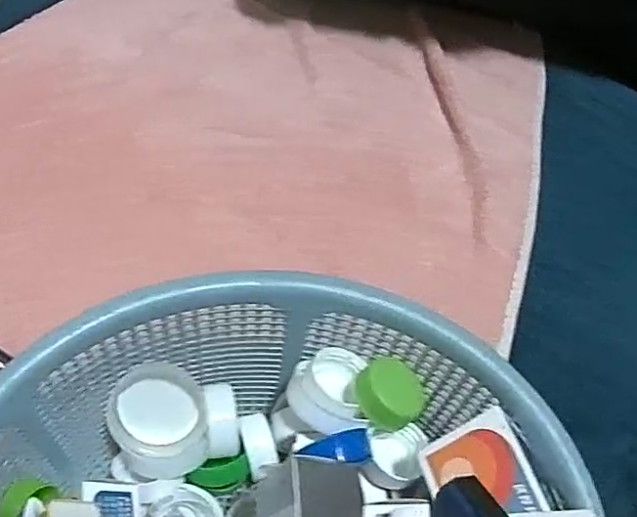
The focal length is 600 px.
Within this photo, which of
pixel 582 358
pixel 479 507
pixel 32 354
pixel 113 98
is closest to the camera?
pixel 479 507

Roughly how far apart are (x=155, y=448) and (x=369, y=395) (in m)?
0.089

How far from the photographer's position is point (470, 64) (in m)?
0.530

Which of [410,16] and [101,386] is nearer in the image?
[101,386]

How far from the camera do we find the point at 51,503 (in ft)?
0.580

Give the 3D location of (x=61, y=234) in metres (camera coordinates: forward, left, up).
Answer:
(0.332, 0.151, 0.016)

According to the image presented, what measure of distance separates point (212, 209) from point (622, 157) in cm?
37.1

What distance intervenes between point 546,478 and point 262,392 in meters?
0.127

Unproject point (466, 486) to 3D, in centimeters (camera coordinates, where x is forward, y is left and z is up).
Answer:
(10.6, -2.9, -4.2)

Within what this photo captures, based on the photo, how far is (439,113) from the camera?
18.83 inches

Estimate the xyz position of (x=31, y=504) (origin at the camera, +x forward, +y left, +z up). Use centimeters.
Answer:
(17.6, 9.6, -8.5)

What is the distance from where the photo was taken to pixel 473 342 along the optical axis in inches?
9.36

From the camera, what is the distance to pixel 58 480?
9.02 inches

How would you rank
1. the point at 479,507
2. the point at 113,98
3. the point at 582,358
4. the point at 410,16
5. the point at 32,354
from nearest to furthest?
the point at 479,507 → the point at 32,354 → the point at 582,358 → the point at 113,98 → the point at 410,16

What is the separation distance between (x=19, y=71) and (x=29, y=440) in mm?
335

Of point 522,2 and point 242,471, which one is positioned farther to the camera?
point 522,2

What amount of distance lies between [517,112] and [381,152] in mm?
155

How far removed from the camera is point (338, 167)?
1.354 ft

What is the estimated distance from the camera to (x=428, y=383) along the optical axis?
9.76 inches

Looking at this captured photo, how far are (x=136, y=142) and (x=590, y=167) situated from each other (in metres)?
0.365

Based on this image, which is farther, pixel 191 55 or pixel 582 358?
pixel 191 55

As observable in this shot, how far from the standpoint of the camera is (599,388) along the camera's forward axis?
1.096ft

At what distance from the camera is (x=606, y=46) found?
0.552 metres
